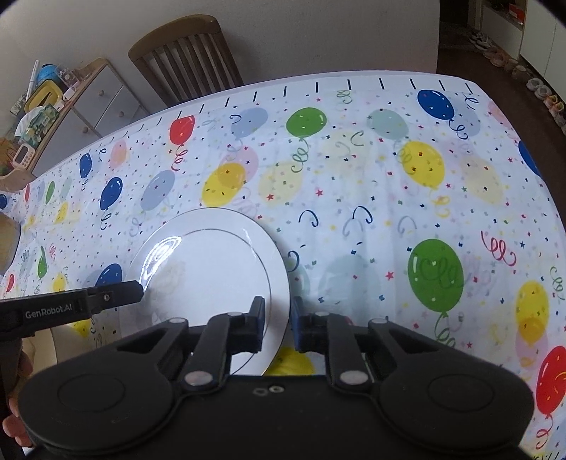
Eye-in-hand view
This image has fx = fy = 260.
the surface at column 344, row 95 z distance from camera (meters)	0.242
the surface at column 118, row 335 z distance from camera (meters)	0.197
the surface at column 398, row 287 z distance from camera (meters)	0.158
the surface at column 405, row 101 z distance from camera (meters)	0.219
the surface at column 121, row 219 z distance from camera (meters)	0.261
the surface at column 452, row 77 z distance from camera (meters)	0.220
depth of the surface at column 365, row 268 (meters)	0.170
